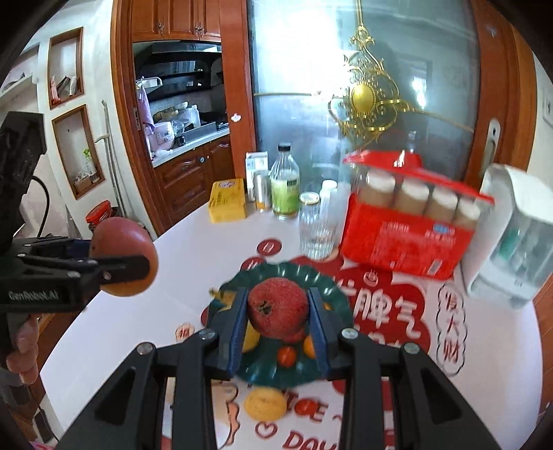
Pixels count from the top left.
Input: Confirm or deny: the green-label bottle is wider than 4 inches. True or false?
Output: false
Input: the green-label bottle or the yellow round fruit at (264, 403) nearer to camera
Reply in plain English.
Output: Comparing the green-label bottle with the yellow round fruit at (264, 403), the nearer to the camera is the yellow round fruit.
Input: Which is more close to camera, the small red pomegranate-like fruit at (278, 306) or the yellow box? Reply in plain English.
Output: The nearer to the camera, of the small red pomegranate-like fruit at (278, 306) and the yellow box, is the small red pomegranate-like fruit.
